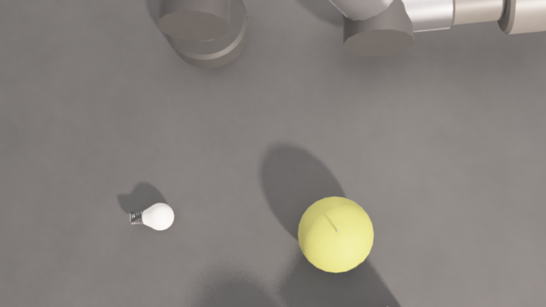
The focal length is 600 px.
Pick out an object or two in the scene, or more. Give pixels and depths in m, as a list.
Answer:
- bulb [154,217]: 0.615 m

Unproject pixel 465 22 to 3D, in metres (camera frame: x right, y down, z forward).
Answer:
(0.191, -0.129, 0.590)

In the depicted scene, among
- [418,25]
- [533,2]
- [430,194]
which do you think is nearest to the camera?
[533,2]

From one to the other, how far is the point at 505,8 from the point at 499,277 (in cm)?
27.0

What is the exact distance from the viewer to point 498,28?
0.670m

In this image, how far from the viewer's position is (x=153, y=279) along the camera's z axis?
63.0cm

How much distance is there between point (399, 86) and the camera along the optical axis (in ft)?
2.169

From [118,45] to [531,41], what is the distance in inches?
18.32

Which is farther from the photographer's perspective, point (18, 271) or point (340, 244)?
point (18, 271)

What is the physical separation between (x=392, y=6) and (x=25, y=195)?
0.436m

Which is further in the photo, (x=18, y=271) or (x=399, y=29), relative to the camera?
(x=18, y=271)

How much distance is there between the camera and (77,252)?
25.17 inches

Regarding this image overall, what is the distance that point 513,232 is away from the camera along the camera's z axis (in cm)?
62.2

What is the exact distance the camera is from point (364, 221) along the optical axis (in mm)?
575

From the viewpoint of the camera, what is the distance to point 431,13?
57.6 cm

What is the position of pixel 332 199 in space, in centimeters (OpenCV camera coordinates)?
(5.8, 4.5, 58.7)

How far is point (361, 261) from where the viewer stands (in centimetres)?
58.1

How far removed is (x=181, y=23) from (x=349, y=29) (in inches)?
6.40
